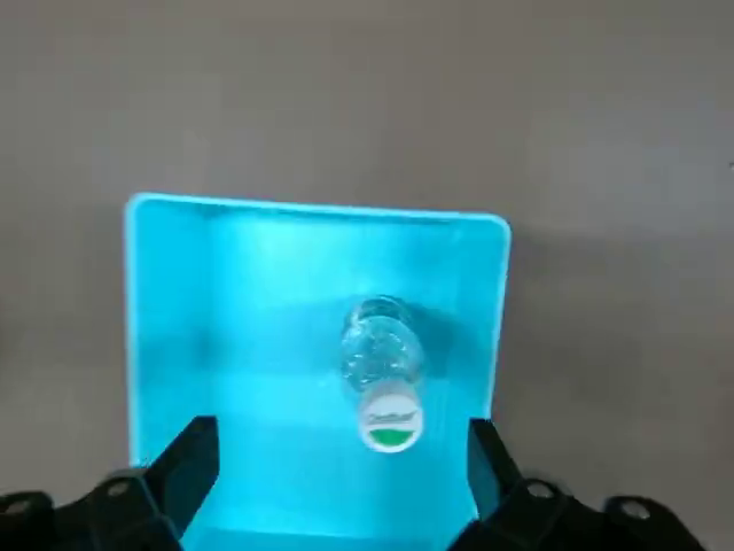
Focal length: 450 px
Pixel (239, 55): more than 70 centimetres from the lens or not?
No.
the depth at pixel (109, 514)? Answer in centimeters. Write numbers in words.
Nine centimetres.
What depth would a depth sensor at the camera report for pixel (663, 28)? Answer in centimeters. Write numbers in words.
Thirty-five centimetres.
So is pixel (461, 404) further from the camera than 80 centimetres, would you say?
No.
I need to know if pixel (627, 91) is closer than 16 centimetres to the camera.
No.
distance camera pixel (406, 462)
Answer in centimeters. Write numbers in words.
Forty-one centimetres.
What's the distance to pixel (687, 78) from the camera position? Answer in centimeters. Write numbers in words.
Thirty-six centimetres.
